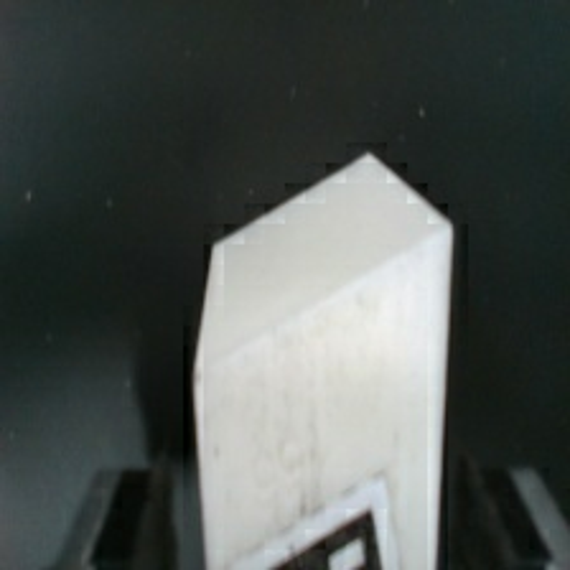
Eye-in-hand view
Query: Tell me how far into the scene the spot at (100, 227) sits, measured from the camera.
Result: approximately 84 mm
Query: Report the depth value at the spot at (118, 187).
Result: approximately 82 mm
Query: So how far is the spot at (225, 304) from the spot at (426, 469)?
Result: approximately 36 mm
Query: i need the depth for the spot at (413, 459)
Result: approximately 63 mm
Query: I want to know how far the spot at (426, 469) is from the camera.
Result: approximately 64 mm
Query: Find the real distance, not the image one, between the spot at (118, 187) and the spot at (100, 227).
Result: approximately 6 mm
